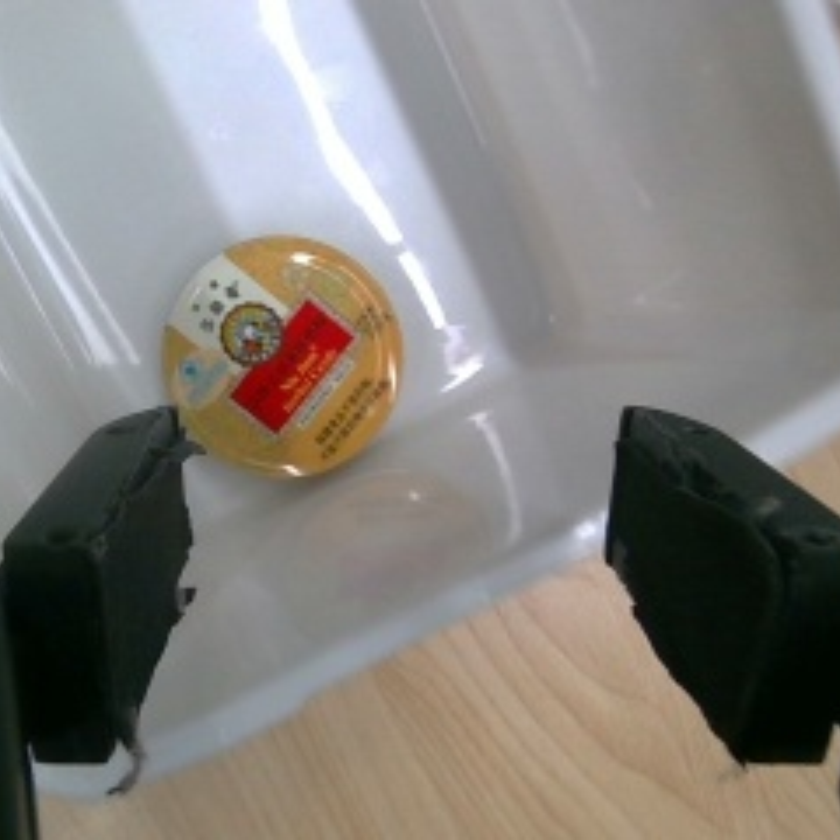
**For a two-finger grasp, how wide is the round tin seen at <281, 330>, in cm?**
Roughly 7.0 cm

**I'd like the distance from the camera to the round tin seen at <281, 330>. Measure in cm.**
Roughly 22.6 cm

